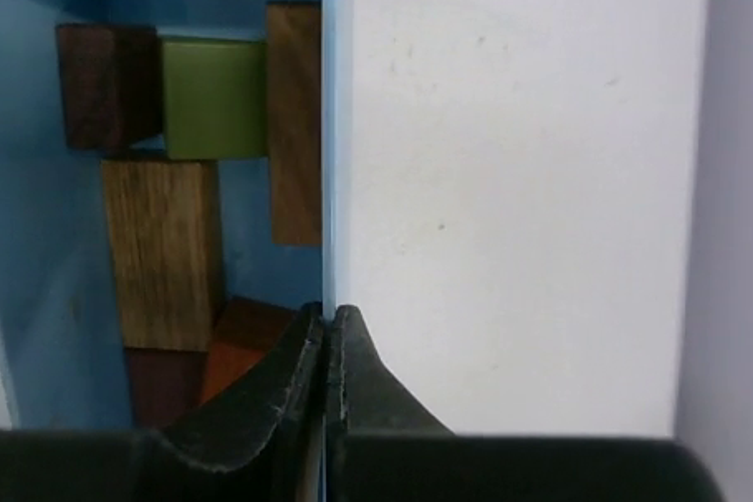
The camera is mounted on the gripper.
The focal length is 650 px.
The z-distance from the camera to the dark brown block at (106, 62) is 16 cm.
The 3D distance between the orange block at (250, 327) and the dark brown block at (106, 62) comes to 8 cm.
